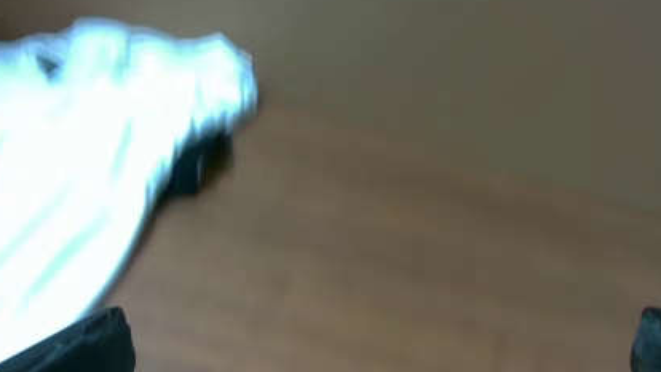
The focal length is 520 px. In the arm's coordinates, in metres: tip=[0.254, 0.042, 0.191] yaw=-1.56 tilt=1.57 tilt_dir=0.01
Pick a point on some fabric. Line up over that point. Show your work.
Fabric: pixel (37, 126)
Where the gripper would land: below the picture
Offset right in the picture ≈ -0.243 m
Offset up in the picture ≈ 0.301 m
Picture right, in the arm's axes = (cos(yaw), sin(yaw)) = (cos(-1.56), sin(-1.56)) = (0.011, -1.000)
Picture up, in the arm's axes = (-sin(yaw), cos(yaw)) = (1.000, 0.011)
Move = offset right × picture right + offset up × picture up = -0.243 × (0.011, -1.000) + 0.301 × (1.000, 0.011) = (0.298, 0.246) m
New position = tip + move = (0.254, 0.042) + (0.298, 0.246) = (0.552, 0.288) m
Distance to move = √(0.298² + 0.246²) = 0.386 m
Lined up before moving (within 0.02 m)? 0.386 ≥ 0.02, so no
